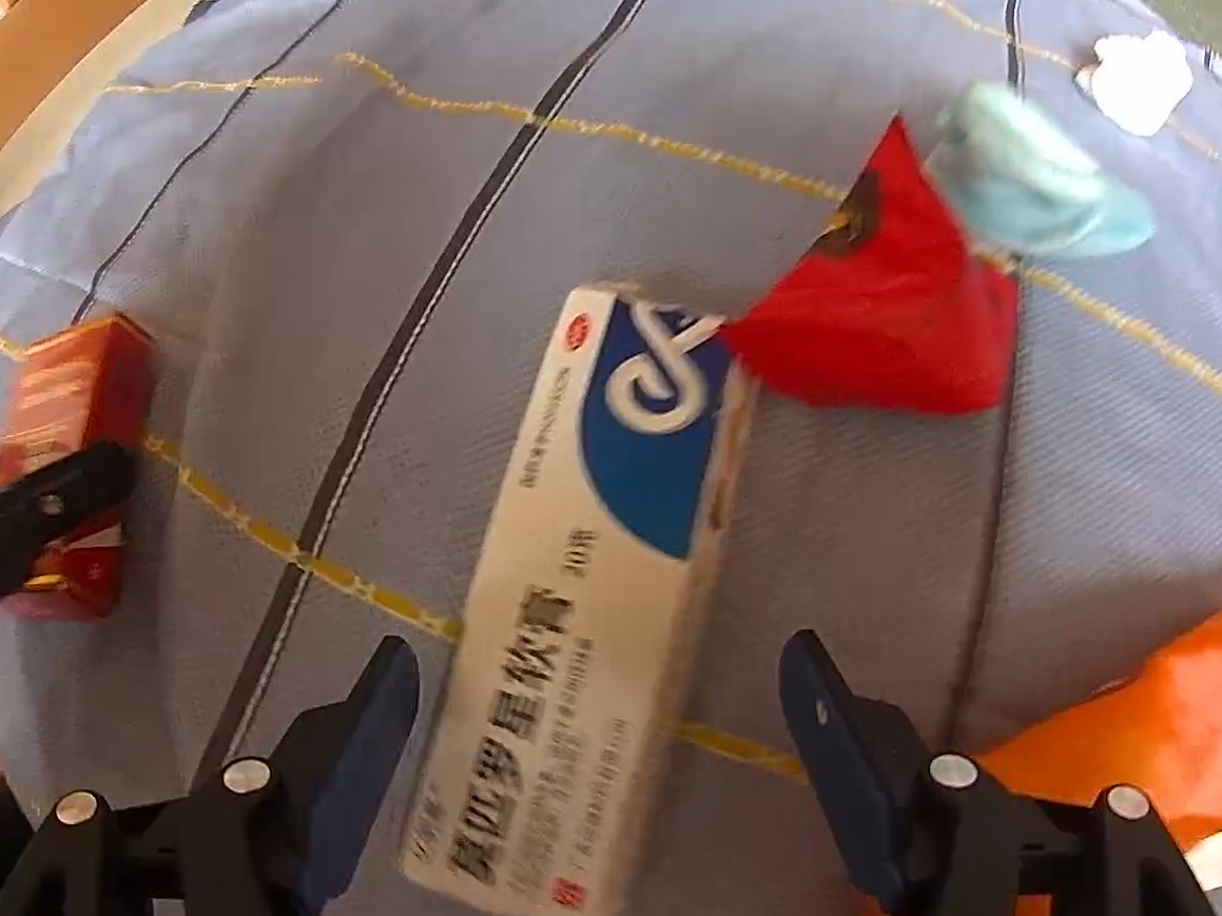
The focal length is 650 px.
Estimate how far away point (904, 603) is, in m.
0.136
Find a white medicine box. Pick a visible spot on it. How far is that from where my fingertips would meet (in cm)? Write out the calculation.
Where the fingertips would meet: pixel (610, 658), depth ≈ 12.9 cm
White medicine box: pixel (602, 595), depth ≈ 13.2 cm
Forward = object depth − fingertip depth = 13.2 − 12.9 = 0.3 cm
Right of the fingertips ≈ -0.2 cm
Down from the fingertips ≈ -1.3 cm
Straight-line distance = √(forward² + right² + down²) = √(0.3² + (-0.2)² + (-1.3)²) = 1.3 cm
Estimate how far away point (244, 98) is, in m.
0.219
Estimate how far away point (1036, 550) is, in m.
0.137
